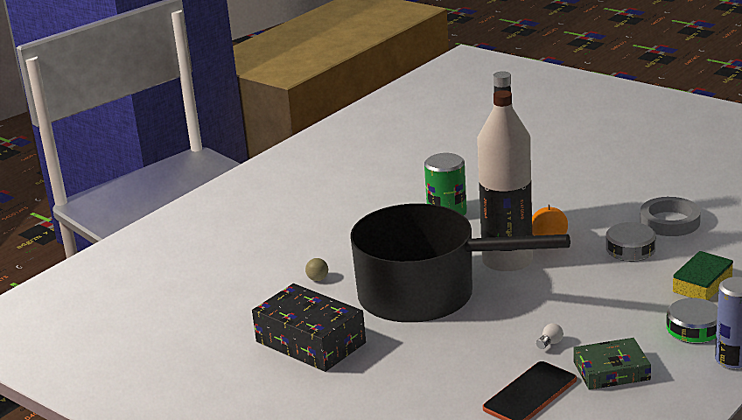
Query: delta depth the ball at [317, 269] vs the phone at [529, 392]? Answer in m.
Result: 0.32
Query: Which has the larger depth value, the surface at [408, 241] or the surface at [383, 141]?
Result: surface at [383, 141]
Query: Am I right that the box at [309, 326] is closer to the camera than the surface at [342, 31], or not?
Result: Yes.
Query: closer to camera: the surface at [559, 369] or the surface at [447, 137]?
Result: surface at [559, 369]
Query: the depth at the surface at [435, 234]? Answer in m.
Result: 2.27
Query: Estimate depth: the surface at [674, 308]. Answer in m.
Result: 2.05
